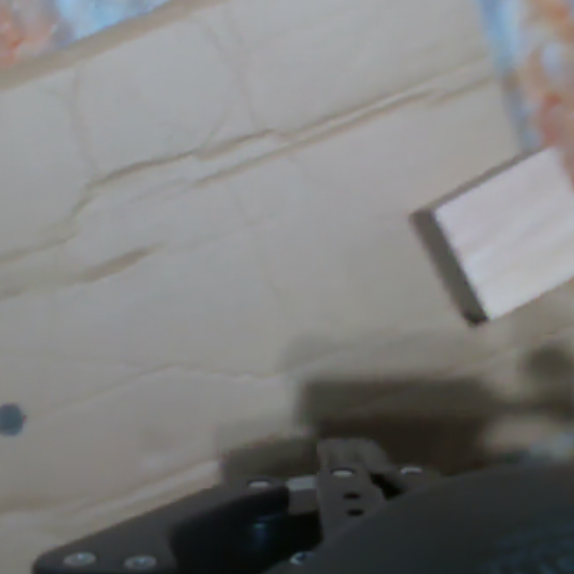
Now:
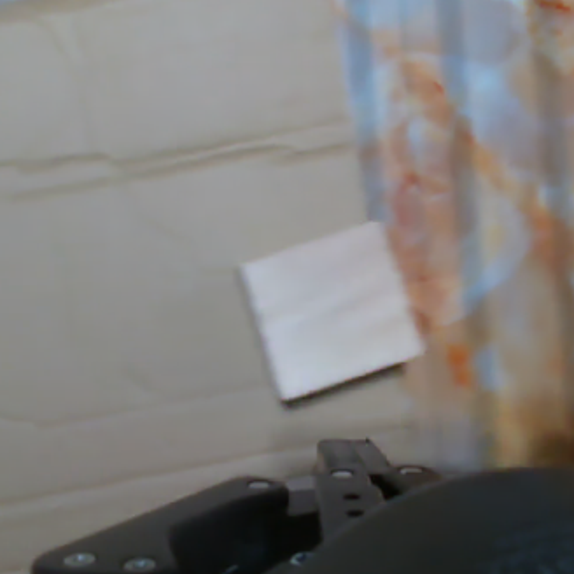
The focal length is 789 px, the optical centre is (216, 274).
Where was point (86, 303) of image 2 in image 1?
[280, 264]
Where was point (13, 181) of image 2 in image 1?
[195, 168]
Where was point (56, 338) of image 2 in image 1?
[260, 299]
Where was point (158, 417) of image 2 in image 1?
[360, 351]
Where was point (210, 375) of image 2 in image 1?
[400, 307]
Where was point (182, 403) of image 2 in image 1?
[380, 336]
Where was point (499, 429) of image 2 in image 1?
out of view
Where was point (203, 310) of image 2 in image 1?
[384, 252]
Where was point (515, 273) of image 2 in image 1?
out of view
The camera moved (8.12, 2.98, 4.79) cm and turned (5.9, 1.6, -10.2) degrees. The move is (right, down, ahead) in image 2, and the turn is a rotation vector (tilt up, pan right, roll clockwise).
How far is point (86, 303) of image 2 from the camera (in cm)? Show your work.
In image 1: (280, 264)
Lens distortion: small
Corrected for the turn = (280, 264) rotated by (-5.9, -1.6, 10.2) degrees = (252, 355)
Disparity in x = 252 - 86 = 166 px
Pixels from centre = 252 - 216 = 36 px
Depth = (focal length · move right - pixels from centre · move ahead) / disparity = (789 · 8.12 - 36 · 4.79) / 166 = (6406.68 - 172.44) / 166 = 6234.24 / 166 = 37.6 cm
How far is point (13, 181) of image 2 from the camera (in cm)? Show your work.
In image 1: (195, 168)
Lens distortion: small
Corrected for the turn = (195, 168) rotated by (-5.9, -1.6, 10.2) degrees = (185, 245)
Disparity in x = 185 - 13 = 172 px
Pixels from centre = 185 - 216 = -31 px
Depth = (focal length · move right - pixels from centre · move ahead) / disparity = (789 · 8.12 - (-31) · 4.79) / 172 = (6406.68 - (-148.49)) / 172 = 6555.17 / 172 = 38.1 cm
